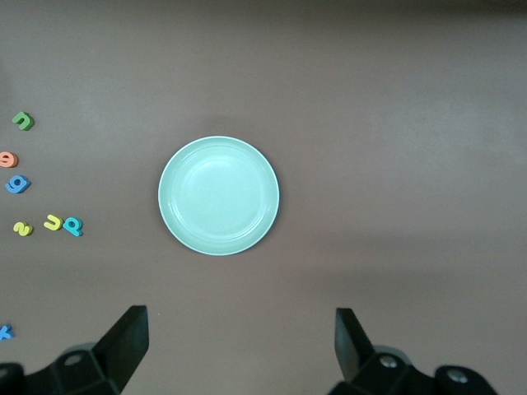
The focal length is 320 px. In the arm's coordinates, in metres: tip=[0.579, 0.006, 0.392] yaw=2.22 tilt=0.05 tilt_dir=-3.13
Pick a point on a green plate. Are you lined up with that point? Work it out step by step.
Green plate: pixel (218, 195)
Spot straight below the gripper: (250, 216)
Gap right in the picture ~ -0.054 m
Gap up in the picture ~ 0.036 m
Picture right, in the arm's axes = (cos(yaw), sin(yaw)) = (cos(2.22), sin(2.22)) = (-0.605, 0.797)
Picture up, in the arm's axes = (-sin(yaw), cos(yaw)) = (-0.797, -0.605)
Move = gap right * picture right + gap up * picture up = -0.054 * (-0.605, 0.797) + 0.036 * (-0.797, -0.605) = (0.004, -0.065) m
Target = tip + move = (0.579, 0.006) + (0.004, -0.065) = (0.583, -0.059) m
Length of the move = sqrt(0.004**2 + (-0.065)**2) = 0.065 m
Lined up (within 0.02 m)? 0.065 >= 0.02, so no
